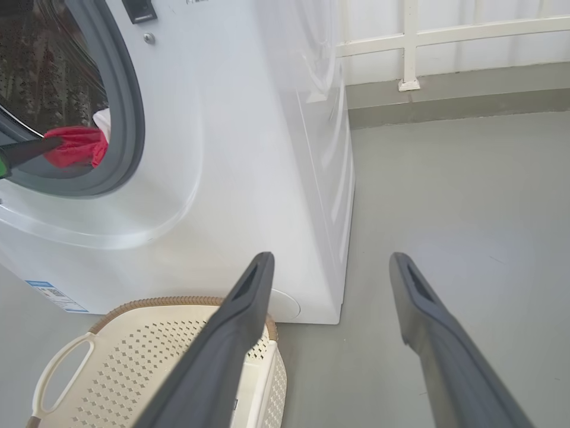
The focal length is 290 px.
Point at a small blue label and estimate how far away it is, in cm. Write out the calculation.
Pixel: (54, 296)
Edges: (34, 280), (79, 313)
Span in pixels = sqrt((79 - 34)^2 + (313 - 280)^2) = 56 px
True span ≈ 10.0 cm
Depth = focal length * true span / span in pixels = 290 * 10.0 / 56 = 51.8 cm
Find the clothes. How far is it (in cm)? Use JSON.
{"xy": [76, 146], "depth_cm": 34.4}
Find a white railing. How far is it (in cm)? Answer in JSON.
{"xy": [411, 41], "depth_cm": 82.6}
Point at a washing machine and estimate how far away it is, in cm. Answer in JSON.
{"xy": [227, 149], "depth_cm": 25.2}
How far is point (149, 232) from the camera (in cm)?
36.0
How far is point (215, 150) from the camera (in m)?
0.254
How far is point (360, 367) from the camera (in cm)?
41.8
